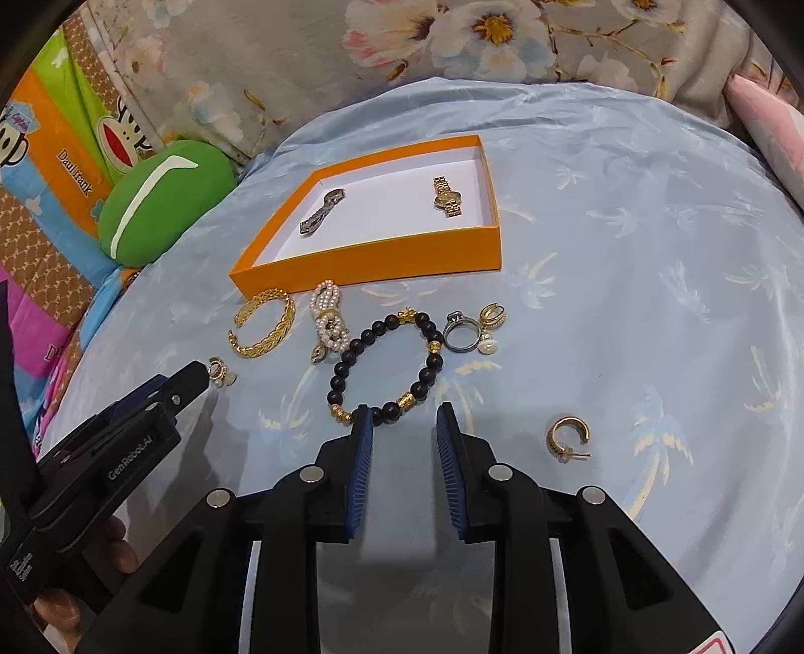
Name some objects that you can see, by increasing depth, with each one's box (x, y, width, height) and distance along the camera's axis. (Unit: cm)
- gold hoop earring: [546, 416, 46, 46]; 10.8 cm
- black bead bracelet: [327, 308, 117, 118]; 13.8 cm
- gold hoop earring: [478, 302, 28, 53]; 16.0 cm
- silver ring: [443, 311, 39, 42]; 16.4 cm
- pearl bracelet: [310, 280, 39, 83]; 17.5 cm
- gold bangle: [228, 288, 67, 70]; 19.5 cm
- gold watch: [433, 177, 28, 40]; 24.2 cm
- orange box: [230, 135, 271, 164]; 25.4 cm
- silver hair clip: [299, 189, 46, 47]; 28.1 cm

